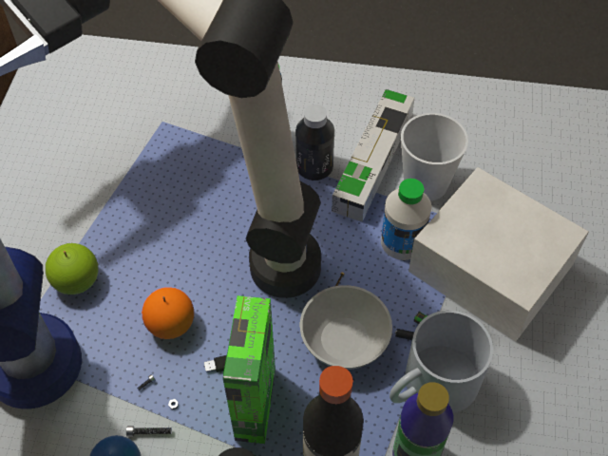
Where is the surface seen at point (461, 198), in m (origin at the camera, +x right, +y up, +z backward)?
(0.197, 0.037, -1.074)

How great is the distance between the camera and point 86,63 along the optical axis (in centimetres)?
131.7

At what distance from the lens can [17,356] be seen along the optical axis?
907 mm

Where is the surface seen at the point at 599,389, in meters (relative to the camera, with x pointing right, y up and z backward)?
(0.350, -0.190, -1.014)

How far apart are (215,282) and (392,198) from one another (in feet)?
0.821

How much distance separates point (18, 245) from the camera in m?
1.130

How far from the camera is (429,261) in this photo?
105.3 cm

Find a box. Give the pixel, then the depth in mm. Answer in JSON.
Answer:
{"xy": [496, 252], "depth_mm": 1028}

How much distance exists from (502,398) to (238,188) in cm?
44.5

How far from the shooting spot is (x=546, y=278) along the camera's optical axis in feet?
3.305

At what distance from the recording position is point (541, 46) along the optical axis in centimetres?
222.8

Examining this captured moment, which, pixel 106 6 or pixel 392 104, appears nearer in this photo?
pixel 106 6

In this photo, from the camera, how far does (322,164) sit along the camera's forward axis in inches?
45.73

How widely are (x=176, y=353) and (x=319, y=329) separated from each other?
0.579ft

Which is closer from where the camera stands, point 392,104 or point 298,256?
point 298,256

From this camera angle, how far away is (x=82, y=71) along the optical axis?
4.288 feet

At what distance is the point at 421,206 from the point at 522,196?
135 millimetres

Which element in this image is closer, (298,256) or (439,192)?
(298,256)
